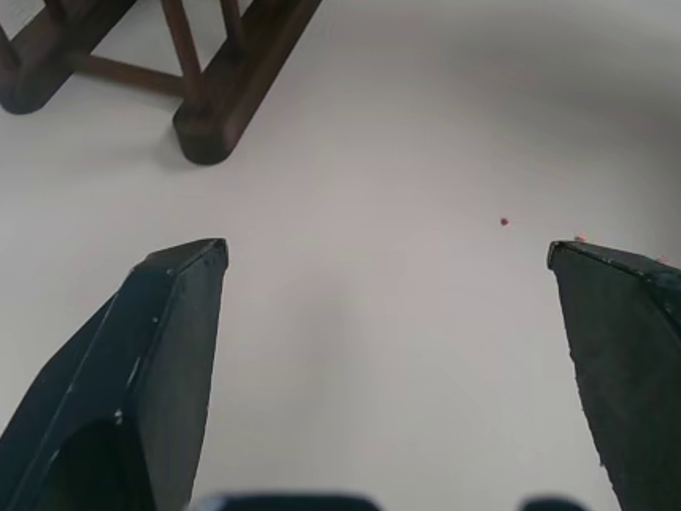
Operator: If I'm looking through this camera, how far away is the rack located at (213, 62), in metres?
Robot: roughly 0.271 metres
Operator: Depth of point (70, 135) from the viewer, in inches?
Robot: roughly 10.9 inches
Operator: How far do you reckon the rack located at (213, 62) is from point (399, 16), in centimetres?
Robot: roughly 10.4 centimetres
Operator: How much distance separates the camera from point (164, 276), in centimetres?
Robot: roughly 7.8 centimetres
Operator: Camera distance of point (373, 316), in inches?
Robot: roughly 8.9 inches
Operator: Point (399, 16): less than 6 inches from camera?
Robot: no
